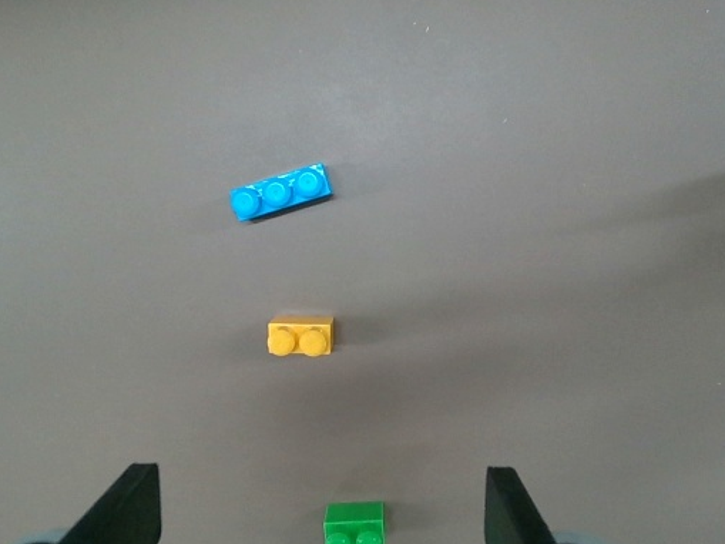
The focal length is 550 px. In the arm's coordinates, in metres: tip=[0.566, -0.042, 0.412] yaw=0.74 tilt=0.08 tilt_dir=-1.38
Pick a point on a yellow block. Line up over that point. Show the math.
Yellow block: pixel (301, 338)
Spot straight below the gripper: (367, 266)
Offset right in the image ≈ -0.065 m
Offset up in the image ≈ -0.064 m
Image right, in the arm's axes = (cos(yaw), sin(yaw)) = (cos(0.74), sin(0.74)) = (0.738, 0.674)
Image up, in the arm's axes = (-sin(yaw), cos(yaw)) = (-0.674, 0.738)
Move = offset right × image right + offset up × image up = -0.065 × (0.738, 0.674) + (-0.064) × (-0.674, 0.738) = (-0.005, -0.091) m
Target = tip + move = (0.566, -0.042) + (-0.005, -0.091) = (0.561, -0.133) m
Distance to move = √((-0.005)² + (-0.091)²) = 0.091 m
Lined up before the move (within 0.02 m)? 0.091 ≥ 0.02, so no
